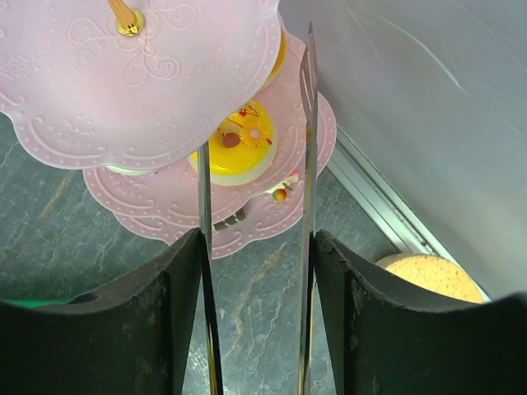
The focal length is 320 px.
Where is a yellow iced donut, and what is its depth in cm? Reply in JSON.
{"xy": [242, 146], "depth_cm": 22.5}
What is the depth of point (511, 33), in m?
0.140
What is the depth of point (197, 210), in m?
0.240
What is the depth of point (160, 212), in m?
0.241
